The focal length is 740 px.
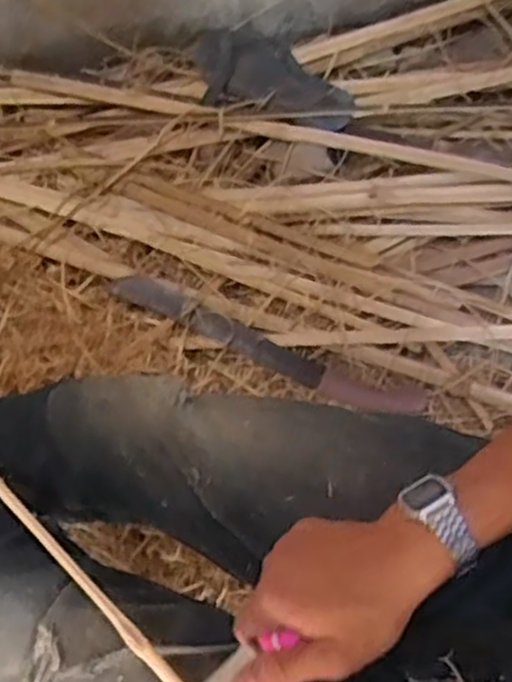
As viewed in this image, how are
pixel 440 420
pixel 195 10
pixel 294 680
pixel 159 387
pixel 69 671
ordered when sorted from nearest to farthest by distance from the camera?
pixel 294 680 → pixel 69 671 → pixel 159 387 → pixel 440 420 → pixel 195 10

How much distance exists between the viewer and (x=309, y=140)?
1.01 m

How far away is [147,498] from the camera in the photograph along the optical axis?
0.62 m

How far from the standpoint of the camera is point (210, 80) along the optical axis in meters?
1.07

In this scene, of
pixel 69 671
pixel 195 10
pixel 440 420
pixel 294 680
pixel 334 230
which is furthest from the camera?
pixel 195 10

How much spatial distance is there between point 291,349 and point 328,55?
48.0cm

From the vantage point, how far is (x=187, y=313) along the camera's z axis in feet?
2.95

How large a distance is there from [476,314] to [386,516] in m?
0.52

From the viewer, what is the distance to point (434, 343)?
2.954 feet

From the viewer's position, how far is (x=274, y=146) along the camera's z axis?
1014mm

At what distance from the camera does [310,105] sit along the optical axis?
1.03 m

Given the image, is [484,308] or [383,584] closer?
[383,584]

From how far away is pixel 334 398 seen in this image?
34.24 inches

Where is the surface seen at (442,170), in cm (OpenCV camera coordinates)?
(25.3, -23.1, 99.3)

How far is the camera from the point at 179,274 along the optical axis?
937 millimetres

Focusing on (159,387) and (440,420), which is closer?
(159,387)

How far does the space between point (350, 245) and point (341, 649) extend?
637 millimetres

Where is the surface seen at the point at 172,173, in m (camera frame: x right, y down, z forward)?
(-0.112, -0.224, 0.997)

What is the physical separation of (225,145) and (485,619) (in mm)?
750

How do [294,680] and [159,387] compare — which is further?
[159,387]

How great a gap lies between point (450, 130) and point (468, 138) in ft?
0.10

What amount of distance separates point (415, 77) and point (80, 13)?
1.599 feet

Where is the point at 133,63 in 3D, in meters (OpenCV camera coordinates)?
(-0.178, -0.407, 1.092)
